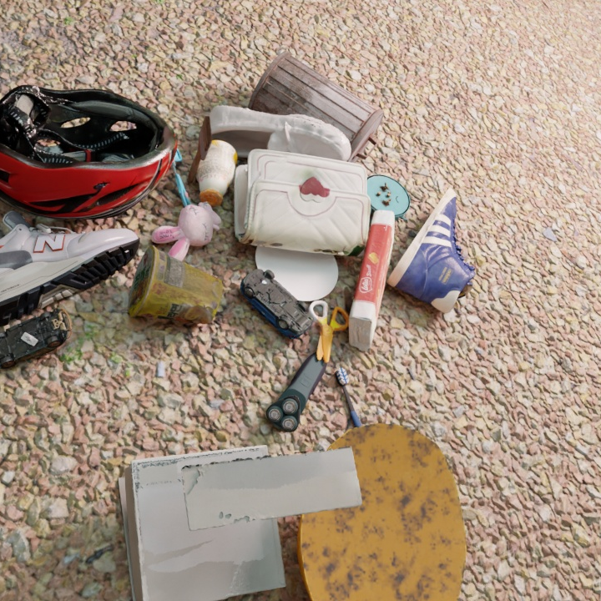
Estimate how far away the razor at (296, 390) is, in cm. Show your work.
Edge pixels: (325, 362), (275, 426)
True size across the view ≈ 11.2 cm
Size in the image = √((325 − 275)² + (426 − 362)²) = 81 px
Focal length ≈ 770 px
Depth = focal length × true size / size in the image = 770 × 11.2 / 81 = 106.5 cm
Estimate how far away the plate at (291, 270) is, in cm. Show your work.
Edge pixels: (255, 264), (338, 274)
True size across the view ≈ 12.9 cm
Size in the image = √((338 − 255)² + (274 − 264)²) = 84 px
Depth = focal length × true size / size in the image = 770 × 12.9 / 84 = 118.2 cm
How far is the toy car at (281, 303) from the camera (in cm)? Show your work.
Edge pixels: (247, 273), (303, 333)
True size across the view ≈ 11.9 cm
Size in the image = √((303 − 247)² + (333 − 273)²) = 82 px
Depth = focal length × true size / size in the image = 770 × 11.9 / 82 = 111.7 cm
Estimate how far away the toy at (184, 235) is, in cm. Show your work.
Edge pixels: (155, 243), (207, 203)
True size across the view ≈ 9.8 cm
Size in the image = √((207 − 155)² + (243 − 203)²) = 66 px
Depth = focal length × true size / size in the image = 770 × 9.8 / 66 = 114.3 cm
